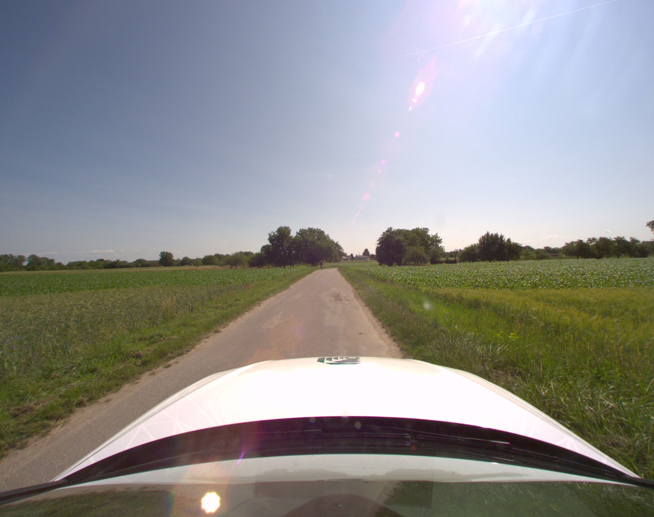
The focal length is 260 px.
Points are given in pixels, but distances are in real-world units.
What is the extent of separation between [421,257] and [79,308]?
57.7 metres

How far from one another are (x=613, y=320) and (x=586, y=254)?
9873 centimetres

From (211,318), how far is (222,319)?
0.27m

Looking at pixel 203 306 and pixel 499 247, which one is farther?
pixel 499 247

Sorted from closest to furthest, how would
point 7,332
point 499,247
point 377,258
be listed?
point 7,332
point 377,258
point 499,247

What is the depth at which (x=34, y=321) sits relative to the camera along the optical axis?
610cm

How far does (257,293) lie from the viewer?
11.9m

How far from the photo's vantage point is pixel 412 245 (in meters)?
66.6

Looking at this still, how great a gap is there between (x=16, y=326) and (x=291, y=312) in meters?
5.92

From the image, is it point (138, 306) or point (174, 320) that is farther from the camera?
point (138, 306)

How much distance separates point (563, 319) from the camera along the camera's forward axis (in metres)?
5.55

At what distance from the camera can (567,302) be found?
809 cm

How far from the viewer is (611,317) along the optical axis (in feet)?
20.2

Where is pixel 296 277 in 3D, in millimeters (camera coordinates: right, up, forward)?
(-2517, -1565, 21652)

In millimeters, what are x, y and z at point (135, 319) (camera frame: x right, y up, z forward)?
(-4593, -1444, 6450)

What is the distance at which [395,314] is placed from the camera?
19.8 feet

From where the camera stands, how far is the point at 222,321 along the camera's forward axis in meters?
6.76

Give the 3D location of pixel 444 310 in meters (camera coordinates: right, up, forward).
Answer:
(3.05, -1.32, 6.69)

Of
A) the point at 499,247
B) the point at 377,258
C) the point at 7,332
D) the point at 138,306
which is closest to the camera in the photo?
the point at 7,332

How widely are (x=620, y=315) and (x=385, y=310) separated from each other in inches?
223

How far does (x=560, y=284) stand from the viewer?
16.8m

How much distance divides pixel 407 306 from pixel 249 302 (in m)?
5.60
